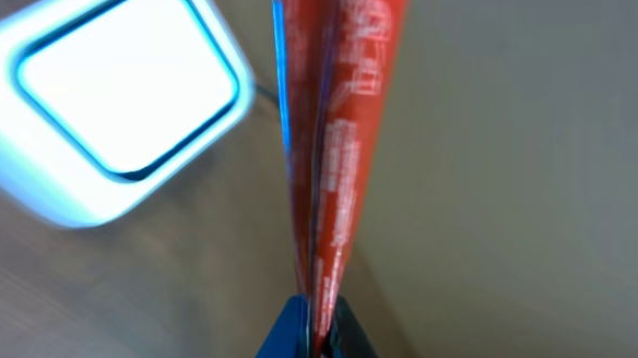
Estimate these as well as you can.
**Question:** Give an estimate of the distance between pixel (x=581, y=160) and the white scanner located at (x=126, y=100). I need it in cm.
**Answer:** Around 28.3 cm.

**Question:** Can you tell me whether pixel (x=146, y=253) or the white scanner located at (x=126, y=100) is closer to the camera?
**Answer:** The white scanner located at (x=126, y=100).

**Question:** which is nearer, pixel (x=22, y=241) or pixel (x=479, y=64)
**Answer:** Pixel (x=22, y=241).

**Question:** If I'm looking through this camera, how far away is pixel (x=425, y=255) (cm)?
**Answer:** Around 41.8 cm.

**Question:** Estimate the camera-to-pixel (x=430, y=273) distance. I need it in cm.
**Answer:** Around 43.8 cm.

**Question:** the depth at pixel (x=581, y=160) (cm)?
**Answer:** Around 24.2 cm.

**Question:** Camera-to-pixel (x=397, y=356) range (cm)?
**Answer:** Around 60.3 cm.

